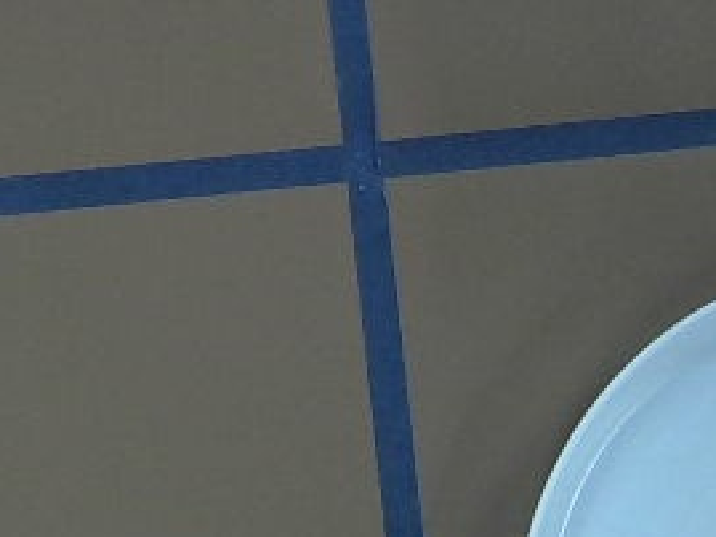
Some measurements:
1. What's the range from the camera to the spot at (121, 421)?
Looks like 12.3 inches.
2. 20 inches: is the spot at (448, 346) farther than that from the camera? Yes or no?
No
3. Let me know whether the spot at (581, 70) is farther from the camera than 6 inches. Yes or no?
Yes
4. The spot at (91, 150): less than 20 inches from camera? Yes or no?
Yes
5. What's the z-distance of the spot at (381, 67) from the camera?
About 13.1 inches.
6. How far does the camera sit from the spot at (113, 152)?
About 12.6 inches.
7. Depth to the spot at (75, 240), please.
I'd estimate 12.5 inches.
